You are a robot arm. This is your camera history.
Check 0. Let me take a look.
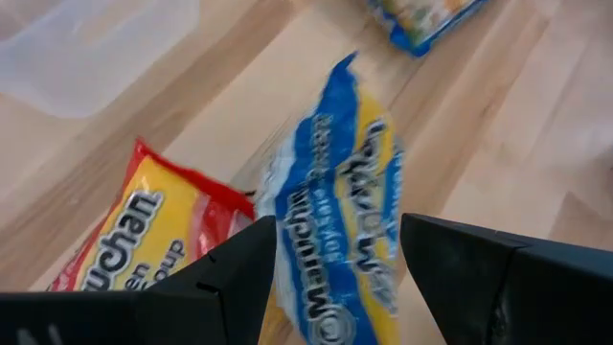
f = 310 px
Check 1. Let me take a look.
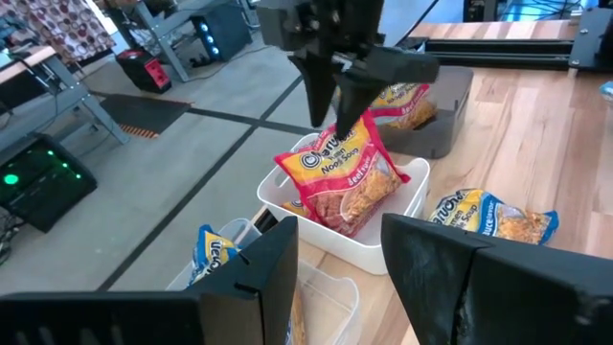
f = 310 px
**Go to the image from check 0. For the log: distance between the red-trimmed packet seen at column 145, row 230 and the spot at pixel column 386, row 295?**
about 110 mm

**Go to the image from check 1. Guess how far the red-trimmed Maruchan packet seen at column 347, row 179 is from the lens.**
about 379 mm

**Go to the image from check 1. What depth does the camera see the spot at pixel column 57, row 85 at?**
about 2057 mm

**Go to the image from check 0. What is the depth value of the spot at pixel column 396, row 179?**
about 138 mm

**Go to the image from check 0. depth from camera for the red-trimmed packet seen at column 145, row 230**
about 142 mm

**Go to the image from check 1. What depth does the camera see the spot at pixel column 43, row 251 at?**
about 1792 mm

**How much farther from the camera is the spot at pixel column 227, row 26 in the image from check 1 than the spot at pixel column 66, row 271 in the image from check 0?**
2603 mm

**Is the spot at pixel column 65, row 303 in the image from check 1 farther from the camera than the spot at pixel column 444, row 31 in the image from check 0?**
no

